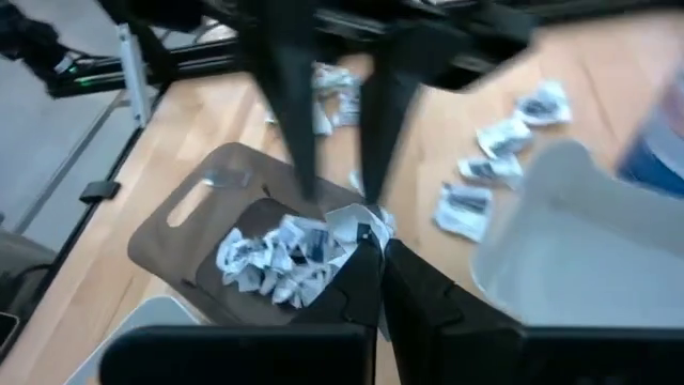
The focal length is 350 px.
pixel <332, 110>/pixel <420, 46> closer to camera: pixel <420, 46>
pixel <606, 82>/pixel <398, 31> closer to camera: pixel <398, 31>
pixel <581, 246>/pixel <649, 48> closer to camera: pixel <581, 246>
distance camera to pixel <123, 313>: 0.353 m
